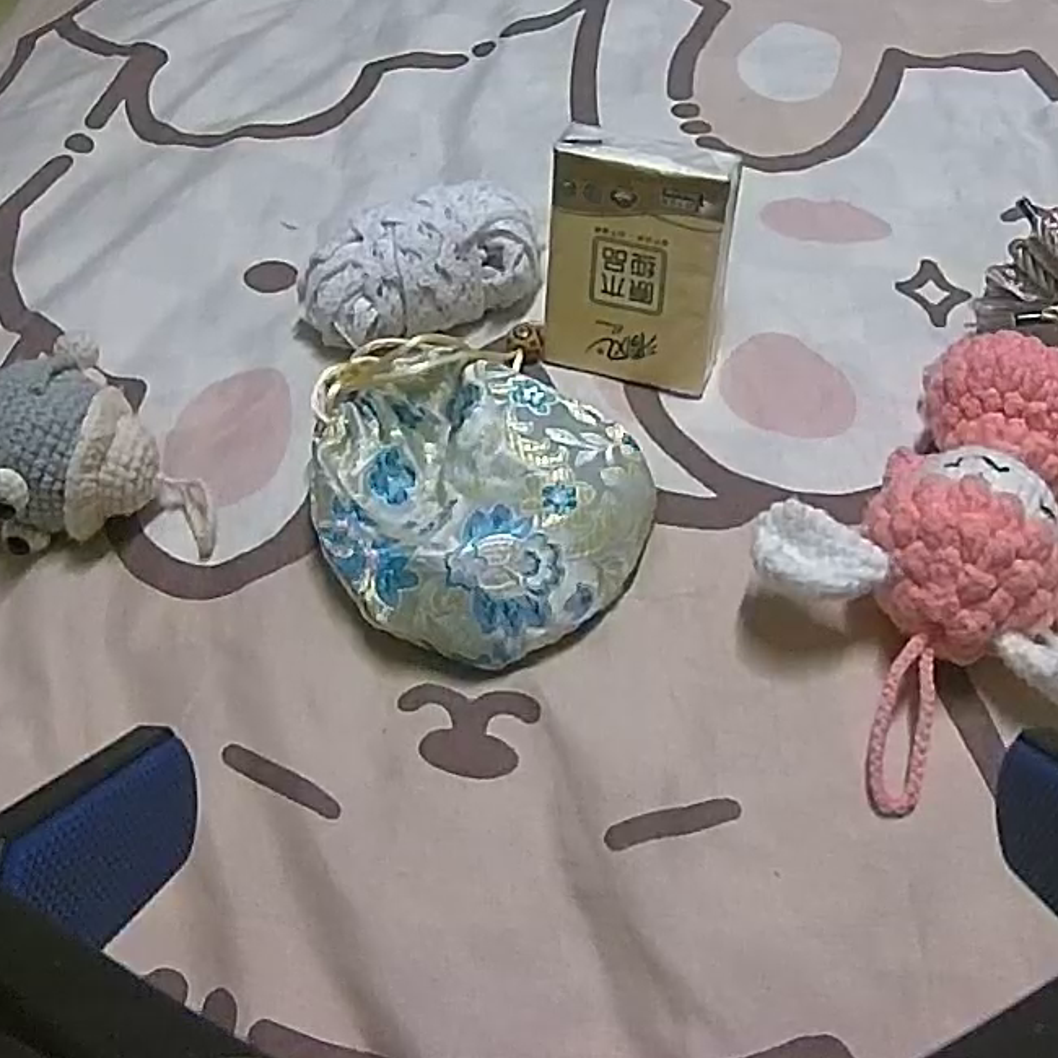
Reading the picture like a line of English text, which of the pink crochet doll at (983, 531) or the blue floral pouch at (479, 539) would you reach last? the pink crochet doll
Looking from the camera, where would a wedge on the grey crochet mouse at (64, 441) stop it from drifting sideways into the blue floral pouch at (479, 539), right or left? right
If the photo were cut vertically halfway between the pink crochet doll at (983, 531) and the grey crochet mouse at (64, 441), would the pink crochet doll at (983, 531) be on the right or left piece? right
